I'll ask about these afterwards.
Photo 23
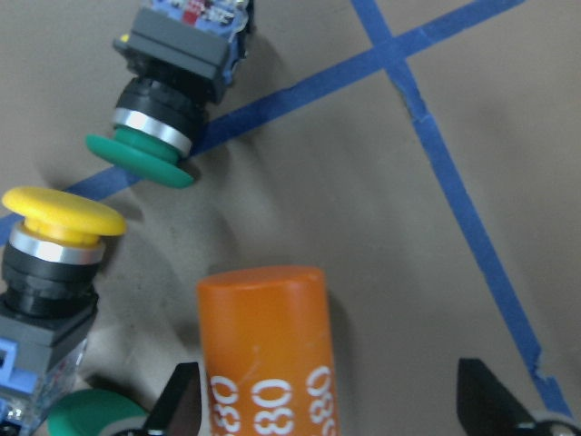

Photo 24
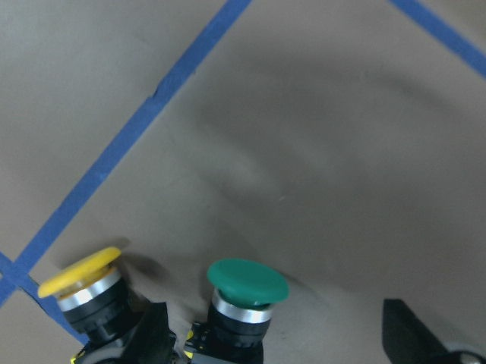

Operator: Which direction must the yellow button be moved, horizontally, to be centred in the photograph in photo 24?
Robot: Right
